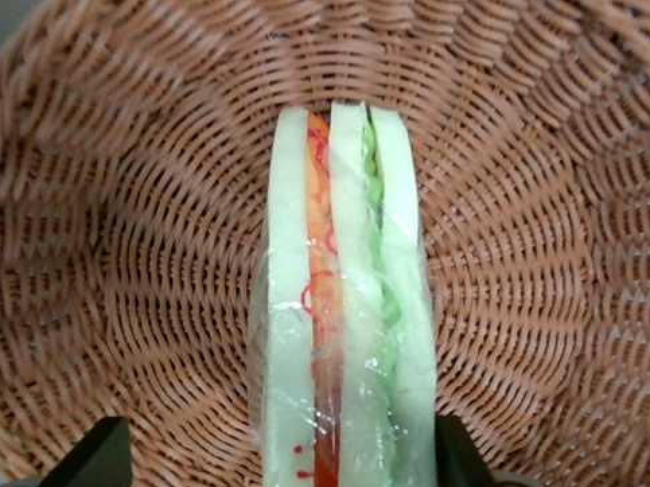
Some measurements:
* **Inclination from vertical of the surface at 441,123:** 88 deg
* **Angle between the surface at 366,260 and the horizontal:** 47 deg
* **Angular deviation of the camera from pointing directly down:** 8 deg
